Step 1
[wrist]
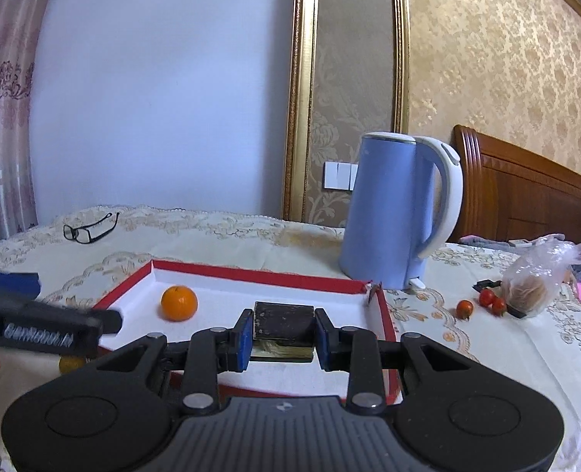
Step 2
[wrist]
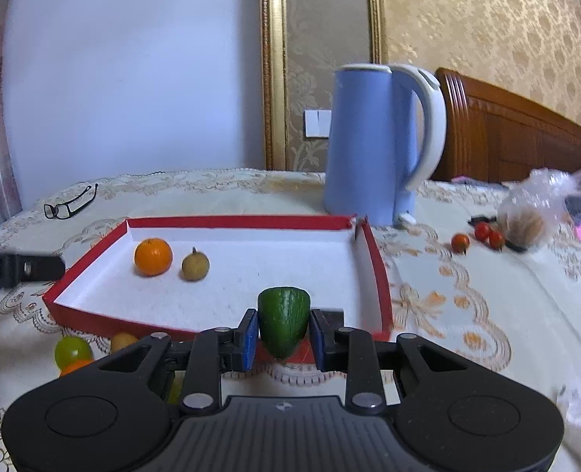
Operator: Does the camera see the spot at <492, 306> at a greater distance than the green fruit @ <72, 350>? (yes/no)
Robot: Yes.
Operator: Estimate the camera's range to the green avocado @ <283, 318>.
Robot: Looks like 130 mm.
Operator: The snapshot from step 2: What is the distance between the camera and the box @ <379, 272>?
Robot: It's about 253 mm away.
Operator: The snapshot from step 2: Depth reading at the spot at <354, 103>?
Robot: 359 mm.
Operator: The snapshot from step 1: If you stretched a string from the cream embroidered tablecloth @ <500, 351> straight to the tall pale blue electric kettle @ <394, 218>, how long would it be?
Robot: I'd say 241 mm.
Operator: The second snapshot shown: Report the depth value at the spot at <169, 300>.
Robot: Its depth is about 260 mm.
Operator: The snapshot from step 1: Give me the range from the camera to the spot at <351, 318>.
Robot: About 342 mm.
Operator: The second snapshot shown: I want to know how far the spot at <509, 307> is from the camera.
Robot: 235 mm or so.
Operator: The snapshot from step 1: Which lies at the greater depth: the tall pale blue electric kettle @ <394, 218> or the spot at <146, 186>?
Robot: The spot at <146, 186> is deeper.
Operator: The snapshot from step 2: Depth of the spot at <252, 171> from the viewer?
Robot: Estimated at 698 mm.
